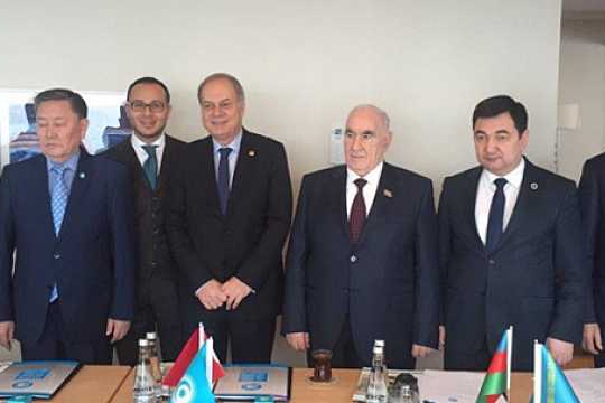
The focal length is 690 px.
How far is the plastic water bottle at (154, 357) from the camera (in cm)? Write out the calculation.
Edges: (150, 332), (158, 383)
Physical span ~ 15.7 cm
Span in the image = sqrt((158 - 150)**2 + (383 - 332)**2) = 52 px
Depth = focal length * physical span / span in the image = 690 * 15.7 / 52 = 208.3 cm
